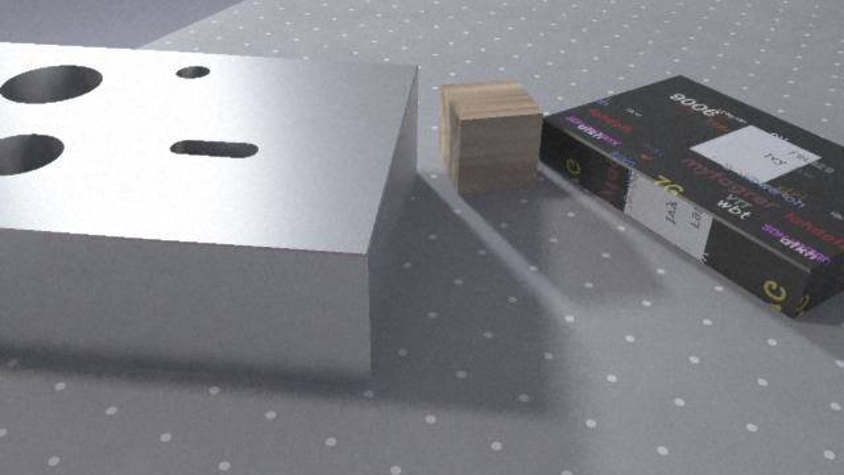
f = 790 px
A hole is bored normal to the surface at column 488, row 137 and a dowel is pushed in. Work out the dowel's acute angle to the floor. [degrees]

0

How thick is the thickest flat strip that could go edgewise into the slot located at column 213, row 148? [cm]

1.0

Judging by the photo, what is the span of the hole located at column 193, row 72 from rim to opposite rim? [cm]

1.2

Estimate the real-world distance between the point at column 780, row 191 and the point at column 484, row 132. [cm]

10.2

